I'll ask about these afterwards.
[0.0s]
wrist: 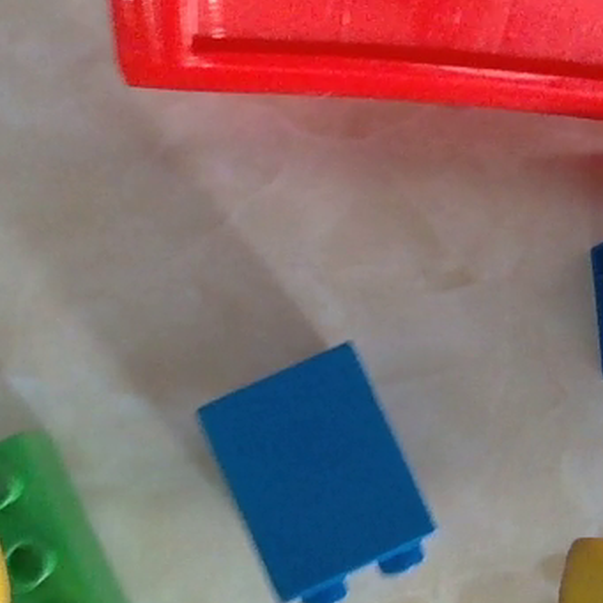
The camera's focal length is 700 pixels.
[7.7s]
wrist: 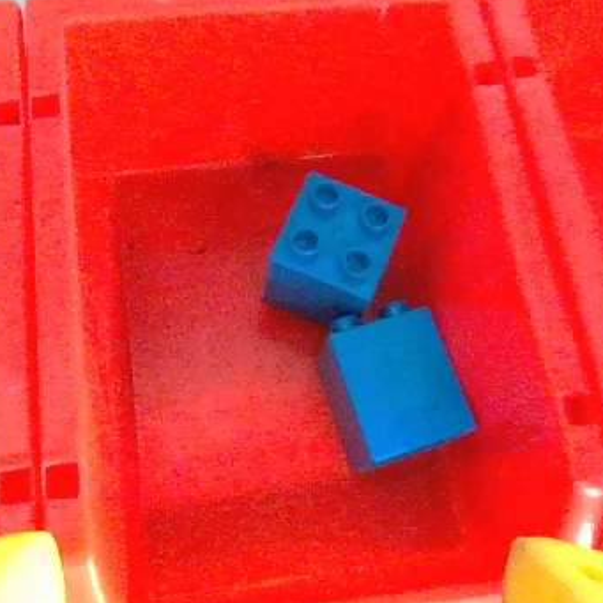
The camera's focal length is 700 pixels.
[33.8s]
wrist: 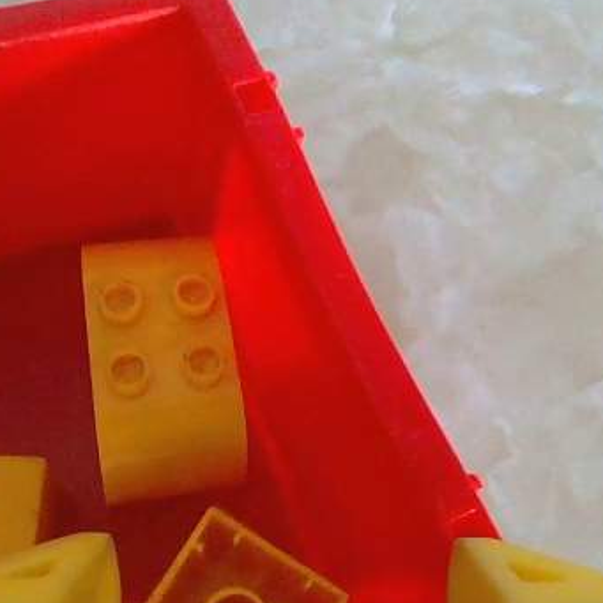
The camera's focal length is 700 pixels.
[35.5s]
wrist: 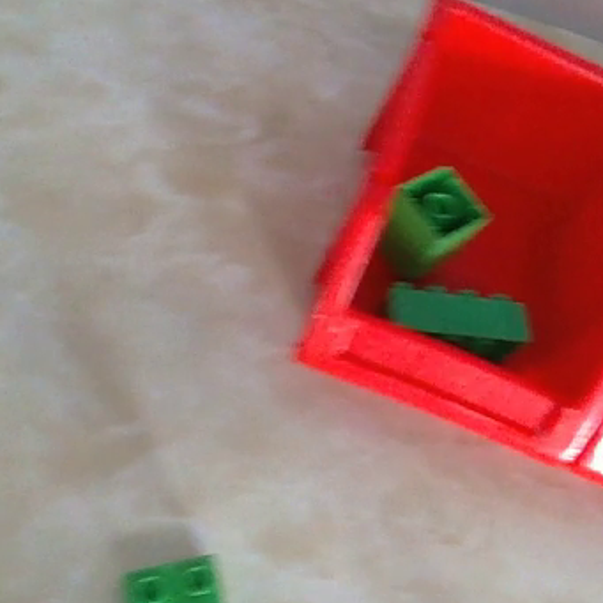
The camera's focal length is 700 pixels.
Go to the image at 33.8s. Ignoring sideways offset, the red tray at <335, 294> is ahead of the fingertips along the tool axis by 4 cm.
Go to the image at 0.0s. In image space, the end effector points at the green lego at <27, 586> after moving down.
